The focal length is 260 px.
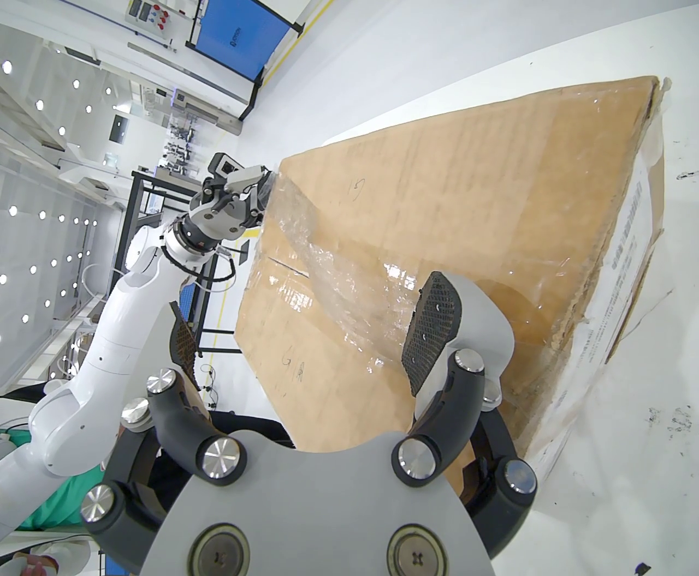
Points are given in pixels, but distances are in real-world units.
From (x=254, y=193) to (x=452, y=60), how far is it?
1.334 meters

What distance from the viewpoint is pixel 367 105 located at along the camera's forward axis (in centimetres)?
162.8

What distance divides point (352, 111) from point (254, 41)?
2.796 metres

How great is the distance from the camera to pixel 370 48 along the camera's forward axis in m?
1.681

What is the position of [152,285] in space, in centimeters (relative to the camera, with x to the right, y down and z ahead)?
(-25.1, 0.2, 37.7)

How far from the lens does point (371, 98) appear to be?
159.9 centimetres

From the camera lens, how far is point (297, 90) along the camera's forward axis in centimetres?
273.0

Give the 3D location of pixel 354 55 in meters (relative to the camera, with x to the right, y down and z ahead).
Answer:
(0.203, -1.697, 1.850)

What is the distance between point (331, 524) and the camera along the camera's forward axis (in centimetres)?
5.2

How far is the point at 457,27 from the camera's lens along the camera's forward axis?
3.581 ft

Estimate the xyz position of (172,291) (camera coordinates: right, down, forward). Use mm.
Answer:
(-230, 10, 392)

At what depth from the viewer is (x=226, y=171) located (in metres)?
0.390

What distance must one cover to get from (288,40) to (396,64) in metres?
2.749

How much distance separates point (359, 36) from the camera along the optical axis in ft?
5.974

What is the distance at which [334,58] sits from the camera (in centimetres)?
212.2
